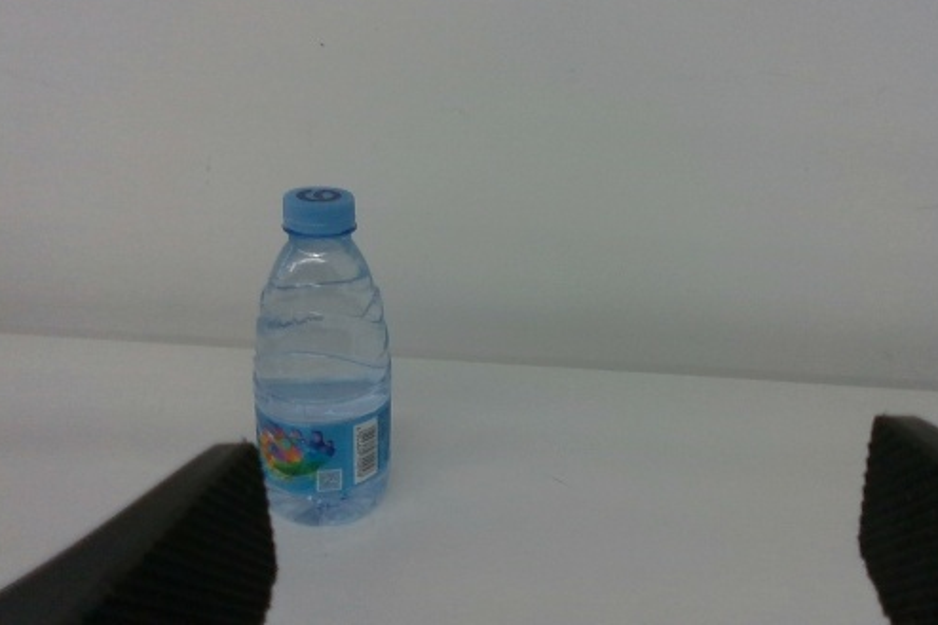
Question: To get my fingers lined up with the bottle at pixel (319,333), which way and how far do I move sideways? Tell me briefly.
Answer: Roughly 0.111 m left.

Question: How far ahead of the fingertips, along the approach axis, is the bottle at pixel (319,333)? Tell me briefly.
Answer: Still 0.281 m.

